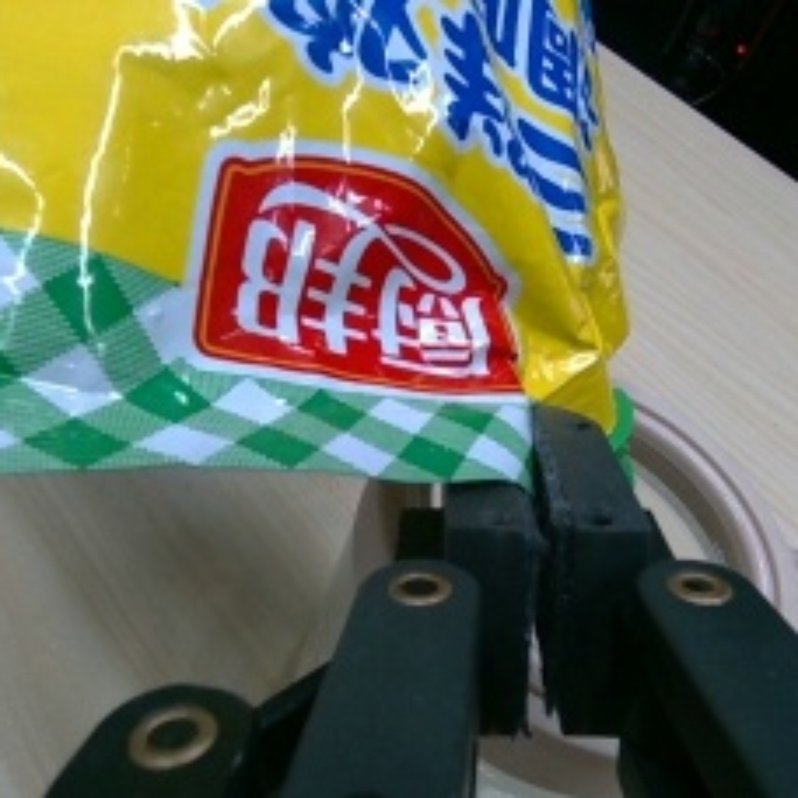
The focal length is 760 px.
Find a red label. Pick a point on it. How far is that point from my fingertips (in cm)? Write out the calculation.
Where the fingertips would meet: at (509, 478), depth: about 11.2 cm
Red label: at (351, 285), depth: about 8.9 cm
Forward = object depth - fingertip depth = 8.9 - 11.2 = -2.3 cm
Right of the fingertips: about -2.0 cm
Down from the fingertips: about -2.4 cm
Straight-line distance = sqrt(forward^2 + right^2 + down^2) = sqrt((-2.3)^2 + (-2.0)^2 + (-2.4)^2) = 3.9 cm
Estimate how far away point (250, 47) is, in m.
0.081
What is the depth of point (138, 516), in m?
0.207
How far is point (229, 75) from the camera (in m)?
0.080
